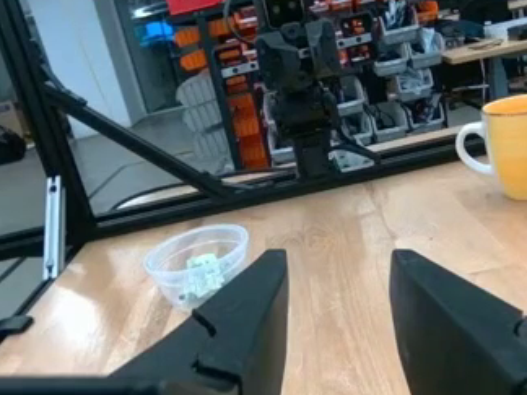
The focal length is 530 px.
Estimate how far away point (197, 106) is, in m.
2.738
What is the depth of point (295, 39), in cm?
58.1
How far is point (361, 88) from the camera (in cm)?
226.8
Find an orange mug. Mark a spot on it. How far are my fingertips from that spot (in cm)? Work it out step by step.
Where the fingertips would meet: at (336, 269), depth ≈ 10.9 cm
Orange mug: at (519, 145), depth ≈ 53.7 cm
Forward = object depth - fingertip depth = 53.7 - 10.9 = 42.8 cm
Right of the fingertips ≈ 23.0 cm
Down from the fingertips ≈ -5.4 cm
Straight-line distance = sqrt(forward^2 + right^2 + down^2) = sqrt(42.8^2 + 23.0^2 + (-5.4)^2) = 48.9 cm
